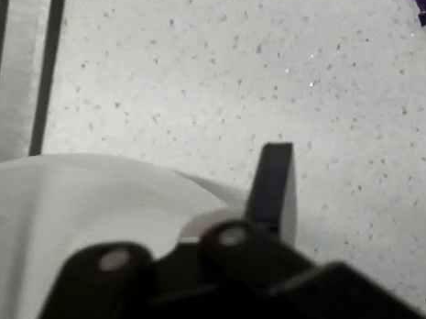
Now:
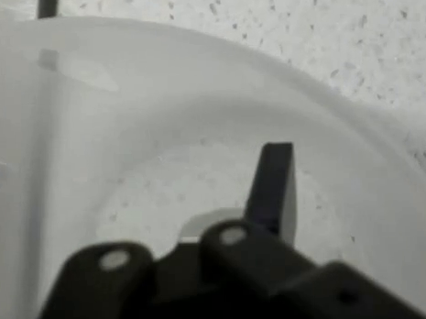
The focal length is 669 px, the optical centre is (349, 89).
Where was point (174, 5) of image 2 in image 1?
[131, 115]
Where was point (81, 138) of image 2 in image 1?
[59, 200]
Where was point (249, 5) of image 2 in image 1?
[181, 122]
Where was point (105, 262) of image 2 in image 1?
on the gripper
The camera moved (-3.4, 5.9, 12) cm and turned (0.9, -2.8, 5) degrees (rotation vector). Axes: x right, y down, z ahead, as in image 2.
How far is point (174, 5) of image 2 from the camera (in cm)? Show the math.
Match in image 1: (131, 115)
Lens distortion: small
With the camera's turn undone = (131, 115) rotated by (-0.9, 2.8, -5) degrees = (170, 142)
Shift in y = 142 − 5 = 137 px
Pixels from centre = 142 − 89 = 53 px
Depth = (focal length × move down − pixels from centre × move ahead) / shift = (669 × 5.9 − 53 × 12) / 137 = (3947.1 − 636) / 137 = 3311.1 / 137 = 24.2 cm
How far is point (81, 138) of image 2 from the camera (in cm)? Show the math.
Match in image 1: (59, 200)
Lens distortion: small
With the camera's turn undone = (59, 200) rotated by (-0.9, 2.8, -5) degrees = (107, 232)
Shift in y = 232 − 138 = 94 px
Pixels from centre = 232 − 89 = 143 px
Depth = (focal length × move down − pixels from centre × move ahead) / shift = (669 × 5.9 − 143 × 12) / 94 = (3947.1 − 1716) / 94 = 2231.1 / 94 = 23.7 cm
